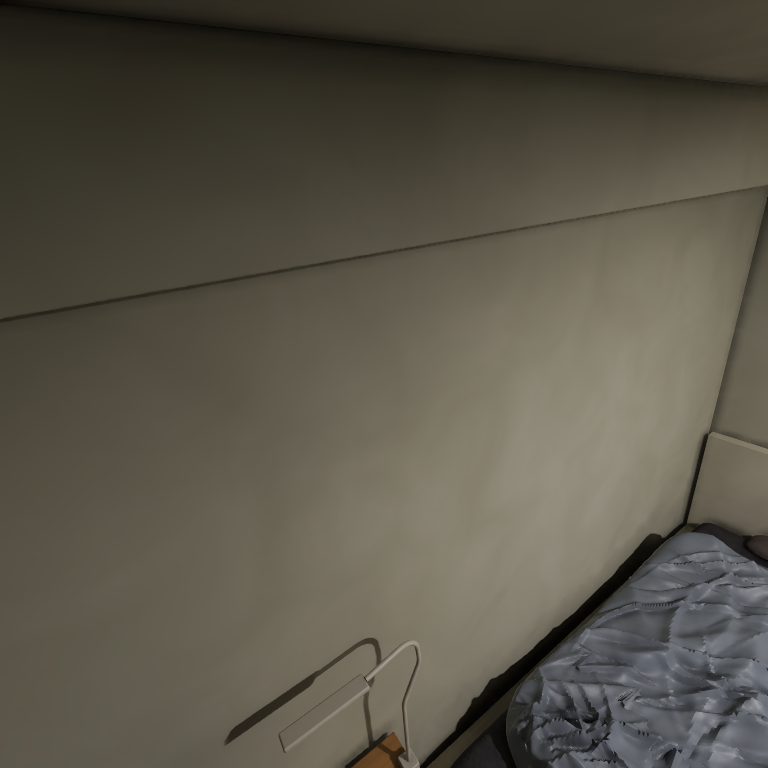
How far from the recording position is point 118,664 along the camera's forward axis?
0.76 m

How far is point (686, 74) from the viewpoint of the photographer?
0.84 meters

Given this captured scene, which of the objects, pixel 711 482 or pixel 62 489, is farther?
pixel 711 482

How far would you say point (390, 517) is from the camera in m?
1.05

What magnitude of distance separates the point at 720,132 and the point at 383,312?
3.190ft

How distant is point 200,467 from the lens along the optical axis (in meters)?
0.74

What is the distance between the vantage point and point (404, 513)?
1.07 m

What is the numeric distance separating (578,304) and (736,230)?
1070 millimetres

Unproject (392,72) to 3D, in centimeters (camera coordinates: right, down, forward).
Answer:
(1.1, -40.2, 52.1)

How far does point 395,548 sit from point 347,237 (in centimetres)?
84.8

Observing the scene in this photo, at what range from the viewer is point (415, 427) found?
1.01m

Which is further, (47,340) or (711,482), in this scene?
(711,482)

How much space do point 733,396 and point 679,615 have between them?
3.742 feet

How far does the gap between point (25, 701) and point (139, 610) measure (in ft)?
0.68

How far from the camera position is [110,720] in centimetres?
78.5

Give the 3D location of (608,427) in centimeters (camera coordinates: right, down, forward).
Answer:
(87.2, 16.9, 156.7)

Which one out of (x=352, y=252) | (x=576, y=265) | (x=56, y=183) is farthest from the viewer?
(x=576, y=265)

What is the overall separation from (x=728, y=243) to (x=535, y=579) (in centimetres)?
159.9

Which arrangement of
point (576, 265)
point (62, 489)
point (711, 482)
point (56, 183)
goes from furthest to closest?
point (711, 482), point (576, 265), point (62, 489), point (56, 183)

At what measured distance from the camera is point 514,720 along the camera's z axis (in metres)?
1.40

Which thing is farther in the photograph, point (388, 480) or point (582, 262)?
point (582, 262)

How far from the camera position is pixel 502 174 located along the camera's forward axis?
2.185ft

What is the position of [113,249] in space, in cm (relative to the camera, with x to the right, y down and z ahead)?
(-28.0, -13.9, 41.7)
